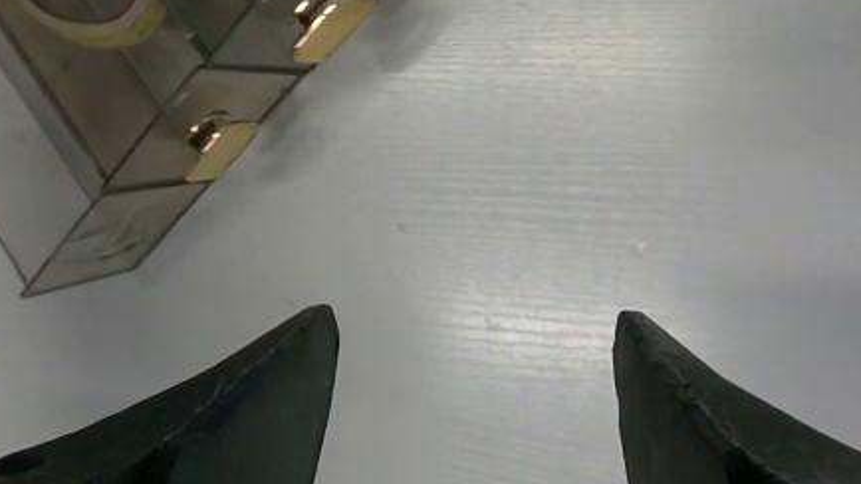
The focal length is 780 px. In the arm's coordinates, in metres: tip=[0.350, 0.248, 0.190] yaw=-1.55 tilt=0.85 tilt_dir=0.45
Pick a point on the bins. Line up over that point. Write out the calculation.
Bins: at (90, 252)
Going straight down, the gripper lands at: (682, 228)
Error right in the image ≈ -0.267 m
Error up in the image ≈ -0.018 m
Image right, in the arm's axes = (cos(yaw), sin(yaw)) = (cos(-1.55), sin(-1.55)) = (0.021, -1.000)
Image up, in the arm's axes = (-sin(yaw), cos(yaw)) = (1.000, 0.021)
Move = error right · image right + error up · image up = -0.267 · (0.021, -1.000) + (-0.018) · (1.000, 0.021) = (-0.024, 0.267) m
Goal = tip + move = (0.350, 0.248) + (-0.024, 0.267) = (0.326, 0.515) m
Distance to move = √((-0.024)² + 0.267²) = 0.268 m
Lined up before the move (within 0.02 m)? 0.268 ≥ 0.02, so no
